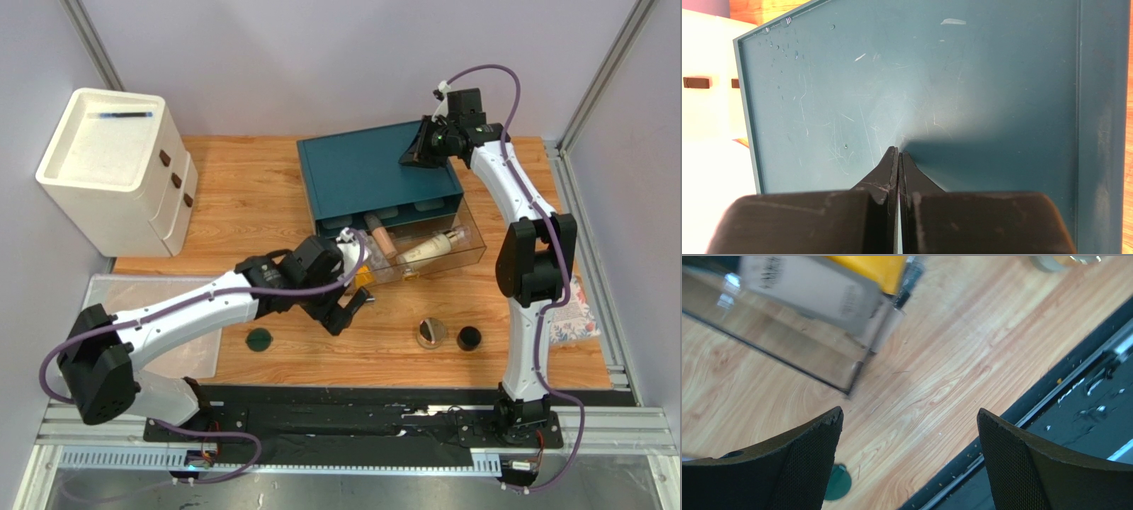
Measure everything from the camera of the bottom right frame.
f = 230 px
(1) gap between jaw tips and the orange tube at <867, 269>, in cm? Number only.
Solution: 9.2
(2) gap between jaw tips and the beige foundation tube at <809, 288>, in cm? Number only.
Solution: 9.4
